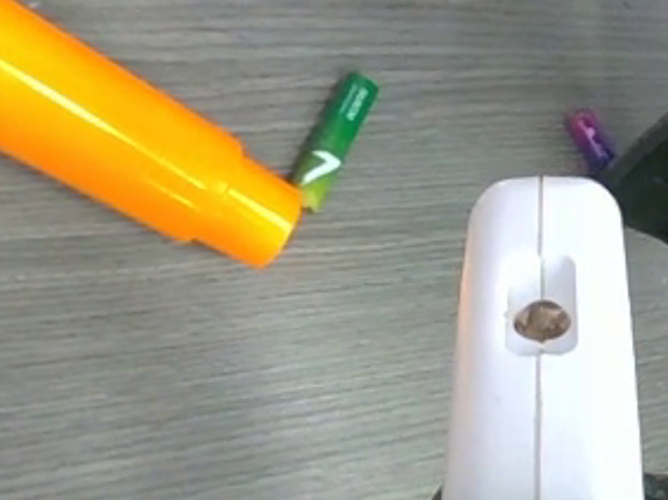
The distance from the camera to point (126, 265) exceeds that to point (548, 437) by 20.8 cm.
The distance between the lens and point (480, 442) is 9.0 cm.
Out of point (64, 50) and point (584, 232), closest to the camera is point (584, 232).
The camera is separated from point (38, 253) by 28.9 cm.
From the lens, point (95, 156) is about 26.7 cm away.
